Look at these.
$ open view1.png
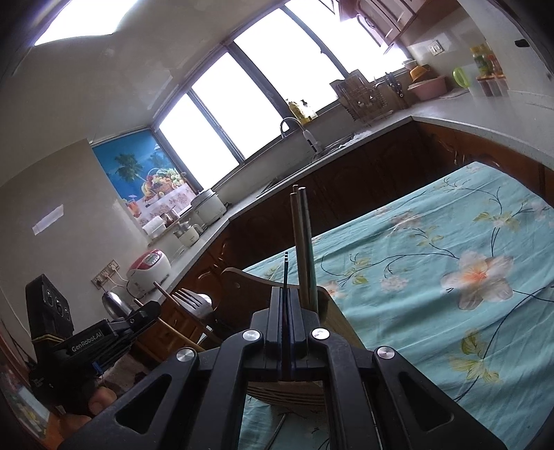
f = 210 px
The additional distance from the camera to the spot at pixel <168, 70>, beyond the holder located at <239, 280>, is 1119 mm.
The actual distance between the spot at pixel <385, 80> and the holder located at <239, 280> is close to 1632 mm.
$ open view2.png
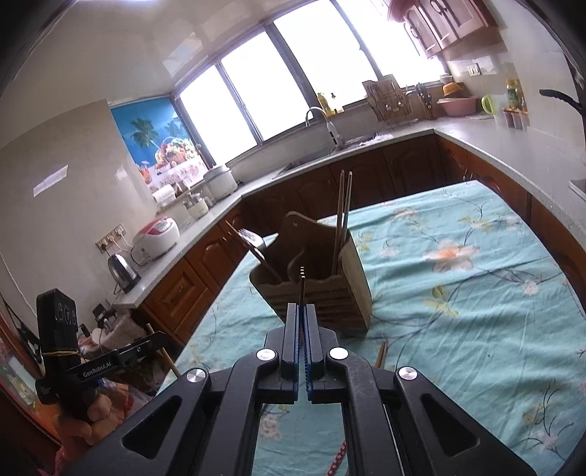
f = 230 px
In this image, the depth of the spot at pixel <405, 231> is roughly 459 mm.
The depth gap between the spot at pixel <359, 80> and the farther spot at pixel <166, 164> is 301 mm.
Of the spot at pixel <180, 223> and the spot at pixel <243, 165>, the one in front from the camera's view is the spot at pixel <180, 223>.
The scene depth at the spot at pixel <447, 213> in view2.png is 434 mm.
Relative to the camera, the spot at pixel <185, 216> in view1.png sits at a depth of 1842 mm.
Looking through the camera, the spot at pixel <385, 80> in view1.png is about 1064 mm away.
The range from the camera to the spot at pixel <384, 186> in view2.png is 1307 mm.
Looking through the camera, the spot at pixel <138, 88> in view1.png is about 1216 mm away.
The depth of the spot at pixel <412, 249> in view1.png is 297 mm.
